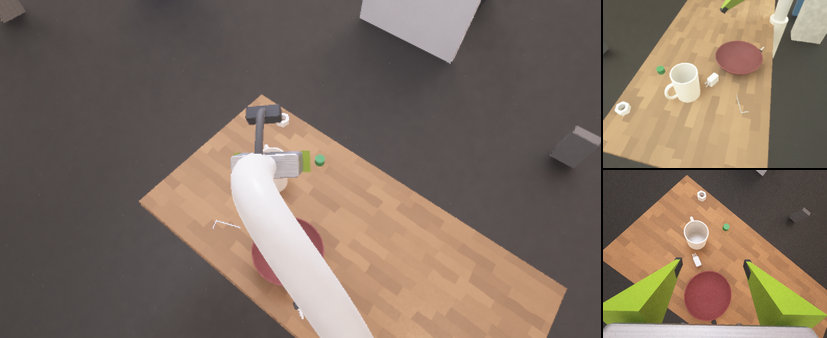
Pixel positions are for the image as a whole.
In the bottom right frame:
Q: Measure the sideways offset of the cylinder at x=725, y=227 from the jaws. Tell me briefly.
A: Roughly 54 mm to the right.
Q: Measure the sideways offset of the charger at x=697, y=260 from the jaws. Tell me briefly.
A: Roughly 72 mm to the left.
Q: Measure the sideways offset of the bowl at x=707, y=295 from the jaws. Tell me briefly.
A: Roughly 28 mm to the left.
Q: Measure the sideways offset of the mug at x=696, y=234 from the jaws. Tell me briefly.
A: Roughly 84 mm to the left.
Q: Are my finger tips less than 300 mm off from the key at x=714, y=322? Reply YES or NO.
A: NO
